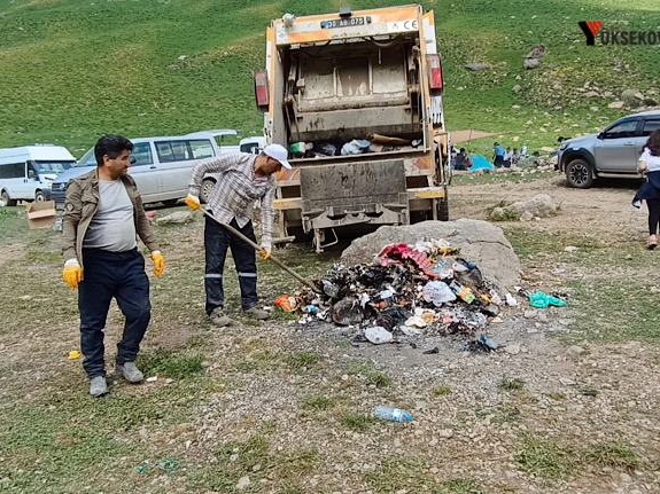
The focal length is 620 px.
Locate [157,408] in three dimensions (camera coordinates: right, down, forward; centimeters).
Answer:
(-100, 95, 367)

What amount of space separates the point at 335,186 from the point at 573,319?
3064 millimetres

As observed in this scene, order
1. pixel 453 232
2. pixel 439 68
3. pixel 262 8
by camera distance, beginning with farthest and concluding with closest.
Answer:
pixel 262 8, pixel 439 68, pixel 453 232

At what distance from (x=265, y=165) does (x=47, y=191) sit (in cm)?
1390

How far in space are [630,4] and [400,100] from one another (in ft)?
150

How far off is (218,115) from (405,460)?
32536 millimetres

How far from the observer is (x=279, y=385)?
383 cm

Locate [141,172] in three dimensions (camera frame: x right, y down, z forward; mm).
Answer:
(-3848, -1527, 12858)

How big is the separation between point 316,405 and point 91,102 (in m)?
36.6

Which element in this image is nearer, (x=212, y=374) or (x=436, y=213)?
(x=212, y=374)

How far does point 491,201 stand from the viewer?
437 inches

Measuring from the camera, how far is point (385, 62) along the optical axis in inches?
311

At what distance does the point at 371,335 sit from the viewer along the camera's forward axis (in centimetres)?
443

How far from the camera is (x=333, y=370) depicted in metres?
3.99

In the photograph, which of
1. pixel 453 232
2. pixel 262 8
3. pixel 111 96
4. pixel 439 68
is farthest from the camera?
pixel 262 8

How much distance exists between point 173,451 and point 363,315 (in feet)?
6.50

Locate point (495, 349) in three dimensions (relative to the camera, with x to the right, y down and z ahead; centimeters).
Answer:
(110, 68, 411)

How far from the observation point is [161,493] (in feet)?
9.31

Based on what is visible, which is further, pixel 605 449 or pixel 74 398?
pixel 74 398

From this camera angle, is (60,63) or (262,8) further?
(262,8)

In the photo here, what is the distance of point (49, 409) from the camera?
148 inches

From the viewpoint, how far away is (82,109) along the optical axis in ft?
115

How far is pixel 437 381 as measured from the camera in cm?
372
